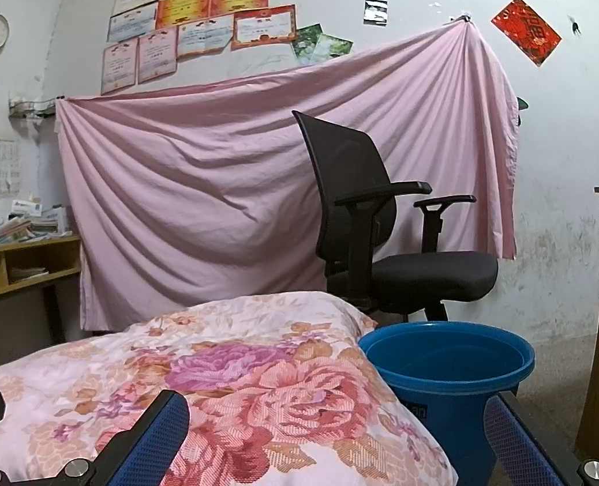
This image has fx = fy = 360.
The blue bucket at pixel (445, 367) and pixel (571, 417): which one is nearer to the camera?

I'd say the blue bucket at pixel (445, 367).

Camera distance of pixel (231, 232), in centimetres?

I'd say 131.4 cm.

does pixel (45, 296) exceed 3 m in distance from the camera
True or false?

false

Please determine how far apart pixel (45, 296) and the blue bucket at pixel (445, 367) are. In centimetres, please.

Close to 173.1 cm.

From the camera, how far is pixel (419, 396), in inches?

The camera is 13.9 in from pixel (419, 396).

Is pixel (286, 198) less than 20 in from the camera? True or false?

false

